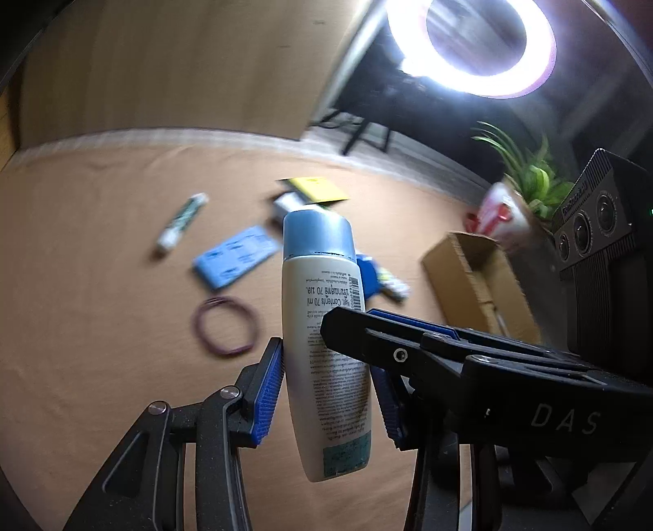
How far into the scene is pixel (466, 430), counting from the camera? Report lengths in cm. Round it.
5 centimetres

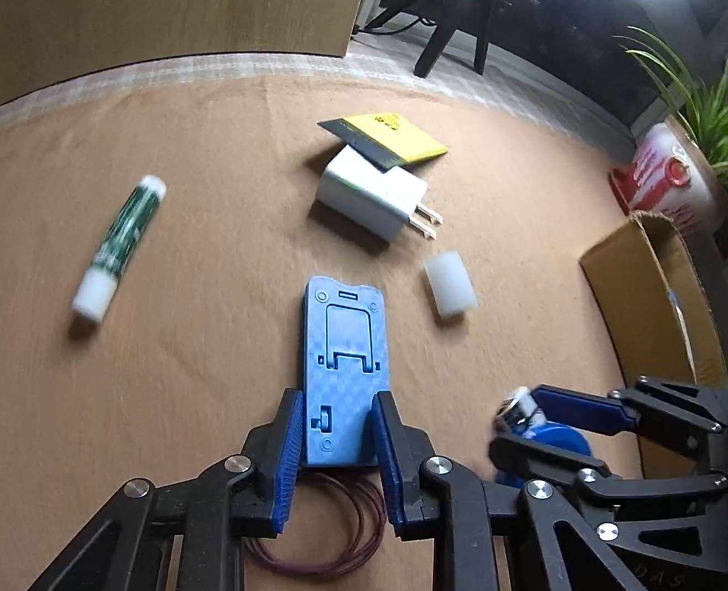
How far into the scene is pixel (571, 423), counting from the camera? Report lengths in cm. Round it.
14 centimetres

